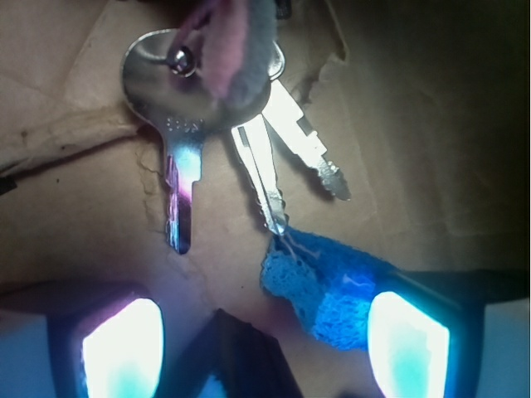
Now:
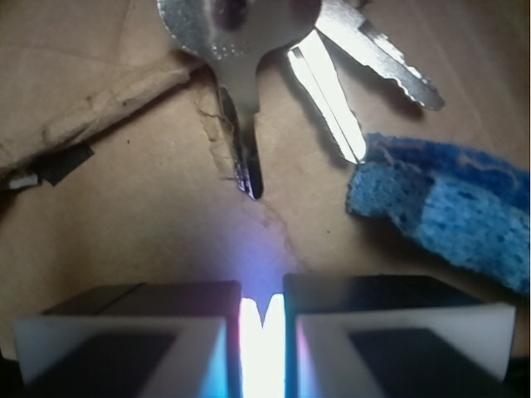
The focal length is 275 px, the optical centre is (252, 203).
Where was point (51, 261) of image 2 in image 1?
out of view
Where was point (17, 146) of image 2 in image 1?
out of view
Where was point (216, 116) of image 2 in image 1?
[156, 172]
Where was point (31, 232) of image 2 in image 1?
out of view
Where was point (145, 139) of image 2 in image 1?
[77, 181]
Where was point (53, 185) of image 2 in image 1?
out of view
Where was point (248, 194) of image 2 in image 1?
[174, 248]
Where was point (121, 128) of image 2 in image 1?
[53, 165]
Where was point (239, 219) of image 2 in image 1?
[162, 269]
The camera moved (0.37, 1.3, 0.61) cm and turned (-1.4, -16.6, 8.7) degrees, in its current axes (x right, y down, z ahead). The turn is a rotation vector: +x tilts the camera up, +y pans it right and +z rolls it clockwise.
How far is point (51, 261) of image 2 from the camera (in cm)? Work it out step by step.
In image 1: out of view, so can't triangulate
Estimated depth ≈ 6.4 cm
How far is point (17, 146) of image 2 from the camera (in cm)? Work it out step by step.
In image 1: out of view, so can't triangulate
Estimated depth ≈ 5.3 cm
